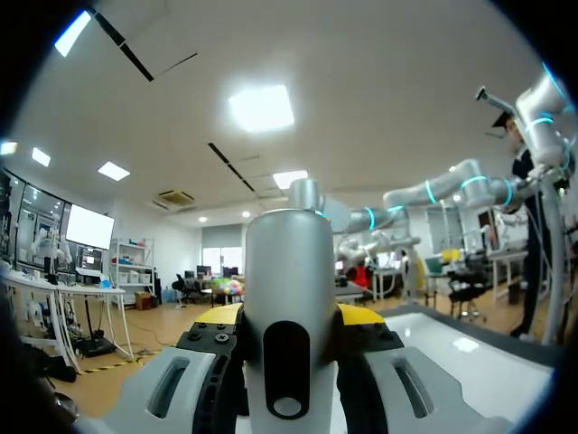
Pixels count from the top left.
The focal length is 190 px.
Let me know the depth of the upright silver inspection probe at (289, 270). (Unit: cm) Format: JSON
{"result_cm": 9}
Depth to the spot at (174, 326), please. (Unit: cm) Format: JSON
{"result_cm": 237}
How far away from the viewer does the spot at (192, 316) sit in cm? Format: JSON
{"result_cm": 314}
